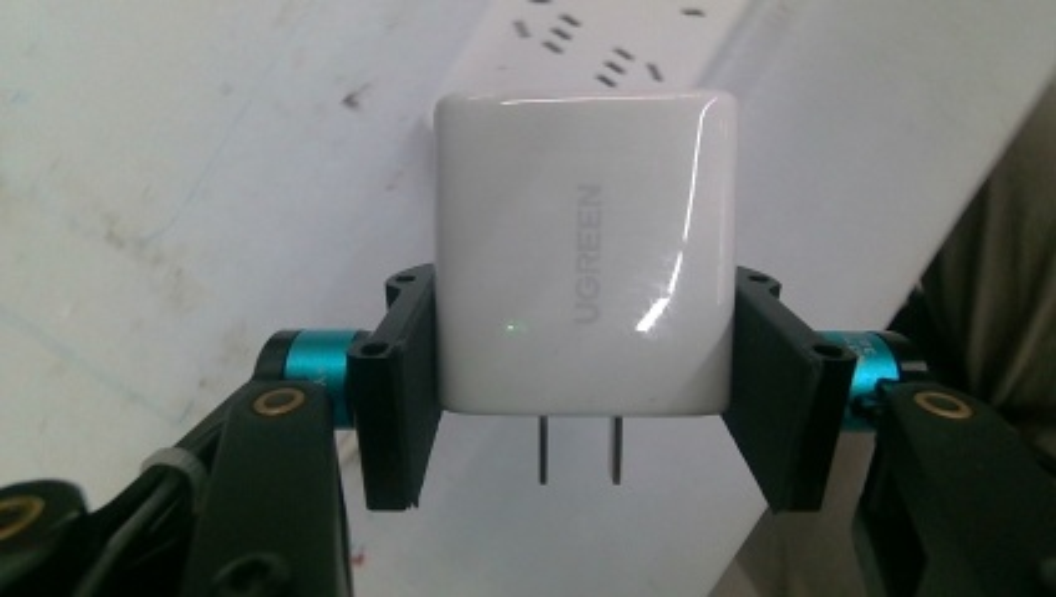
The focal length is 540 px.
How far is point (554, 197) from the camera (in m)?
0.089
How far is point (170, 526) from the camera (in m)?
0.062
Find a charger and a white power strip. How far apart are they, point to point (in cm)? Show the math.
Charger: at (584, 195), depth ≈ 8.9 cm
White power strip: at (551, 46), depth ≈ 21.4 cm
Offset in the image plane ≈ 8.3 cm
Depth offset = 21.4 − 8.9 = 12.5 cm
Distance = √(offset in the image plane² + depth offset²) = √(8.3² + 12.5²) = 15.0 cm
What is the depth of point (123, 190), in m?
0.246
